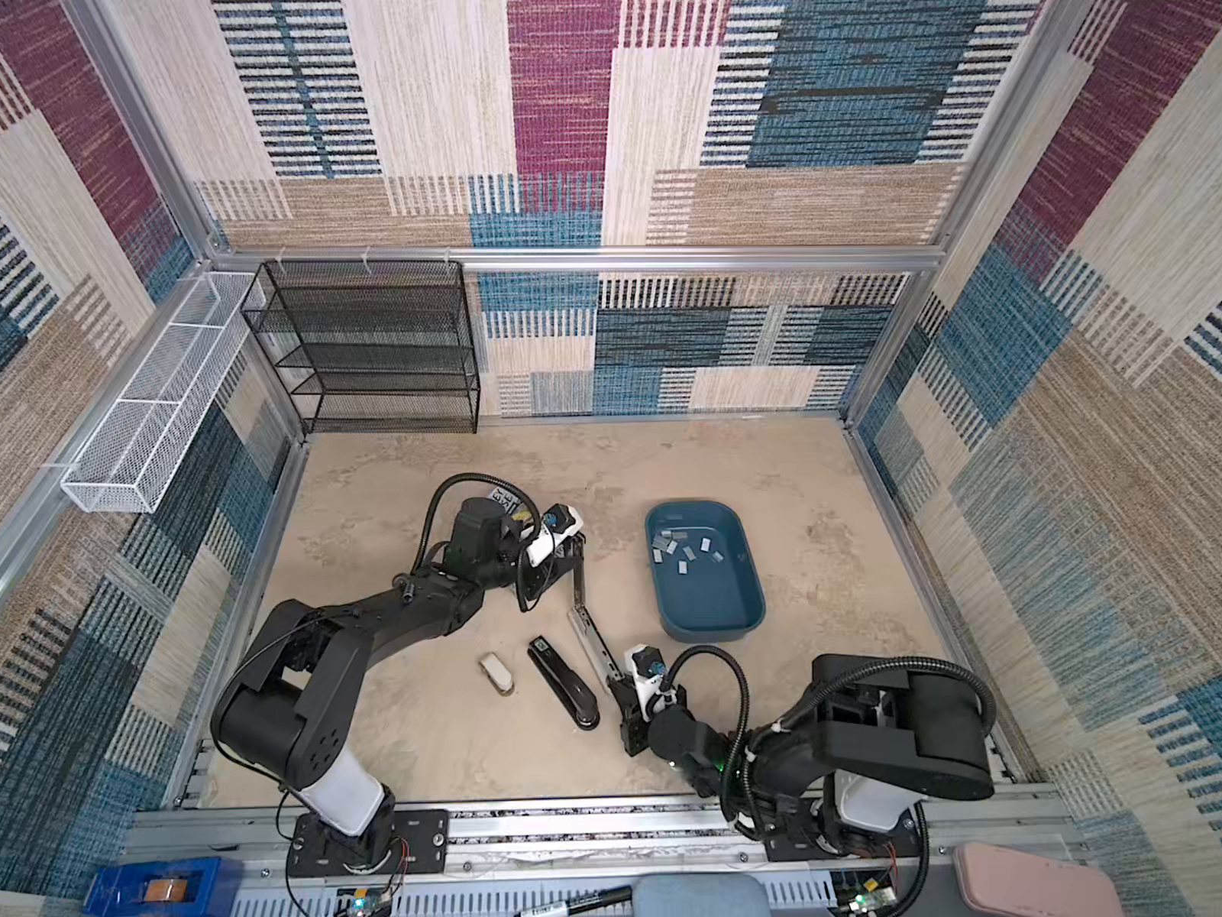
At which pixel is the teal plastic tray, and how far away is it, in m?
(708, 577), 0.979 m
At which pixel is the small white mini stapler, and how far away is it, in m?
(494, 669), 0.863 m
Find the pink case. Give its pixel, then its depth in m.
(981, 870), 0.704 m
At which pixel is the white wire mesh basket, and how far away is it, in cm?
(125, 465), 71.4 cm
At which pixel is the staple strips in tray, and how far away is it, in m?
(667, 540), 1.030 m
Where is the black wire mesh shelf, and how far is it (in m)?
(360, 346), 1.126 m
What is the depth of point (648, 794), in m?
0.791
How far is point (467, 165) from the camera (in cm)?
85.9
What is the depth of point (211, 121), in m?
0.807
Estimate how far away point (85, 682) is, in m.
0.706
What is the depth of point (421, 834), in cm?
75.0
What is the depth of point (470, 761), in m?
0.816
